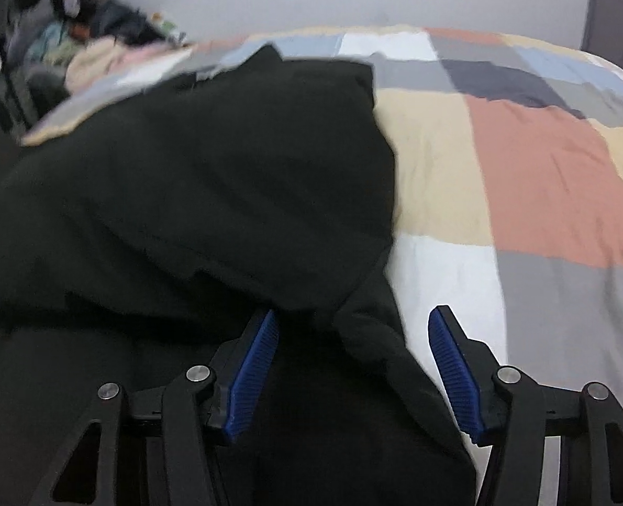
Find out if the spot at pixel 518,109 is farther than 7 inches from the camera
Write 1 for yes and 0 for no. 1
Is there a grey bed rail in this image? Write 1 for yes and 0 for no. 0
Guess how far the patchwork bed near 552,171 is from the lens. (Unit: inches) Round it. It may not be in the frame, in which case answer not visible. around 9 inches
What depth does the camera see the spot at pixel 352,143 at? (Unit: inches) Round it. around 6 inches
